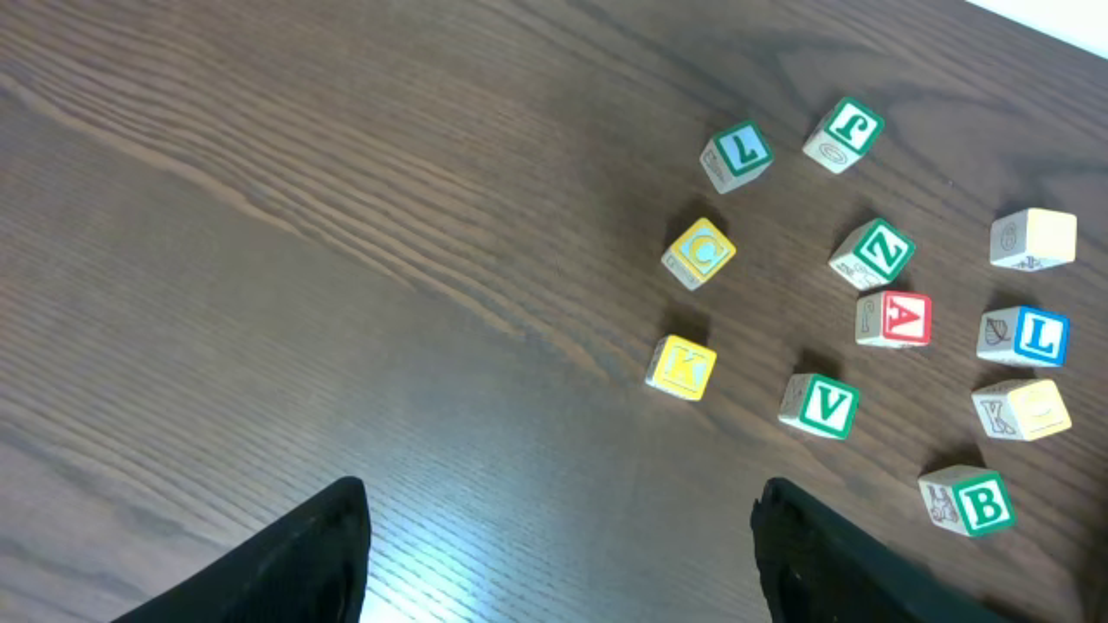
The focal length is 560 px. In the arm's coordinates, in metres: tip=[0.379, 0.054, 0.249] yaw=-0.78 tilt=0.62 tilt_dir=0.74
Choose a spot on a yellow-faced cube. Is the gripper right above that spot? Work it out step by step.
Yellow-faced cube: pixel (695, 258)
Spot straight below the gripper: (540, 436)
Error right in the image ≈ 0.090 m
Error up in the image ≈ 0.106 m
Image right, in the arm's axes = (cos(yaw), sin(yaw)) = (cos(-0.78), sin(-0.78)) = (0.711, -0.703)
Image up, in the arm's axes = (-sin(yaw), cos(yaw)) = (0.703, 0.711)
Move = error right · image right + error up · image up = 0.090 · (0.711, -0.703) + 0.106 · (0.703, 0.711) = (0.139, 0.012) m
Goal = tip + move = (0.379, 0.054) + (0.139, 0.012) = (0.518, 0.066) m
Distance to move = √(0.139² + 0.012²) = 0.140 m
Lined up (within 0.02 m)? 0.140 ≥ 0.02, so no
